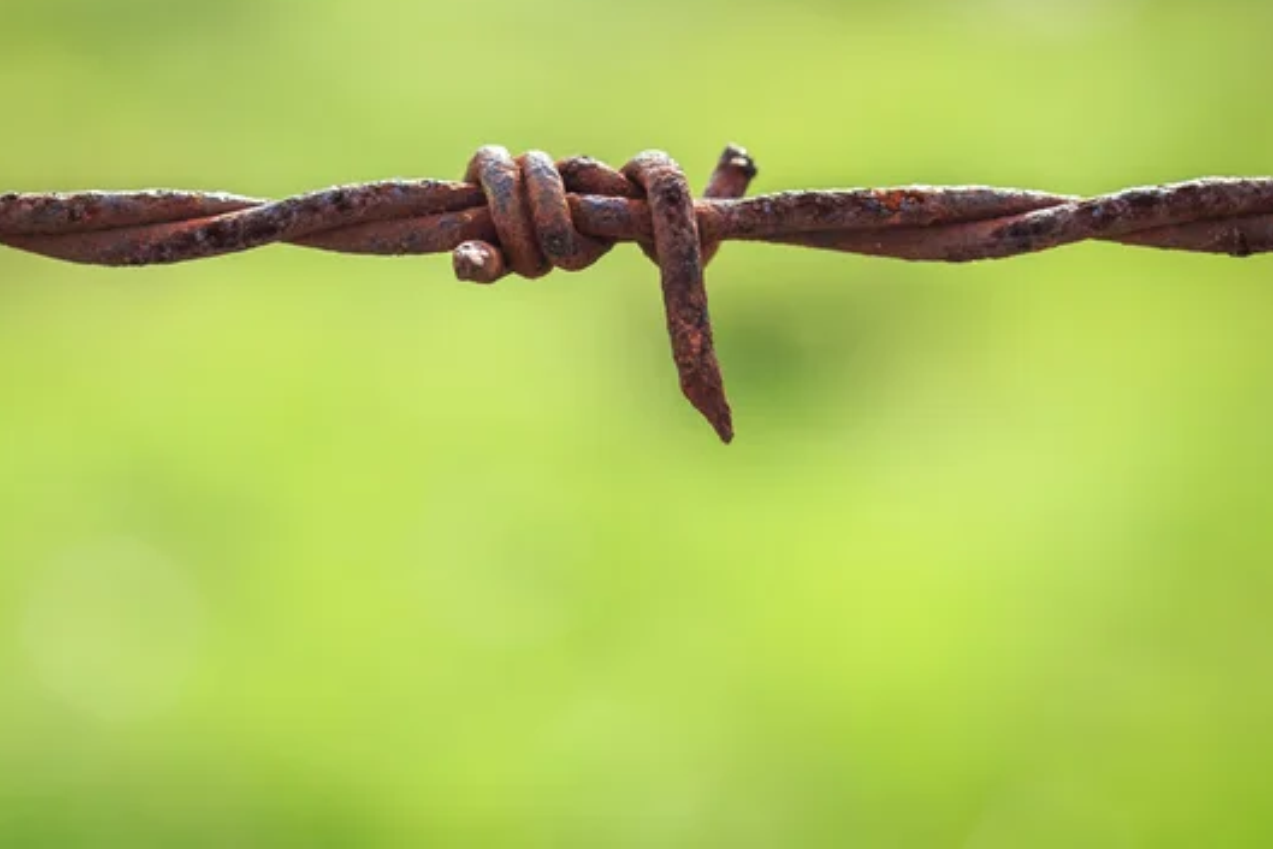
The camera is separated from the twisted wire knot by 5.0 in.
